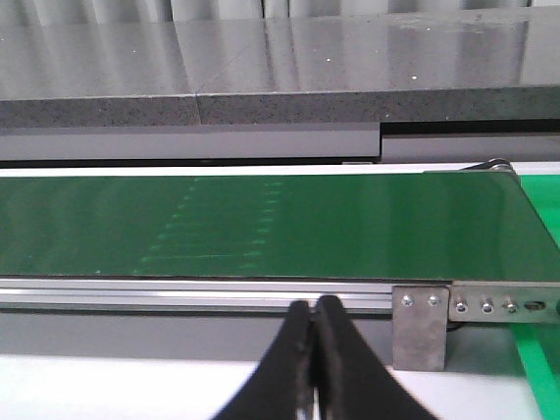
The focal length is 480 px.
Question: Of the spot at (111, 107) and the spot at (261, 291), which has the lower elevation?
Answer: It's the spot at (261, 291).

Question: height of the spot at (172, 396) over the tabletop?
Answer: It's 0.0 centimetres up.

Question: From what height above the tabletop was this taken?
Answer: The camera is at 26.0 centimetres.

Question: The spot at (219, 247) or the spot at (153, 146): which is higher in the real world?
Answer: It's the spot at (219, 247).

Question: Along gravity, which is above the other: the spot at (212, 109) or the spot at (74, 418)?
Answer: The spot at (212, 109) is higher.

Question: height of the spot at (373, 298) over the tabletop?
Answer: Its height is 5.8 centimetres.

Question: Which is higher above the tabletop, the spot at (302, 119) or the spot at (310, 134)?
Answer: It's the spot at (302, 119).

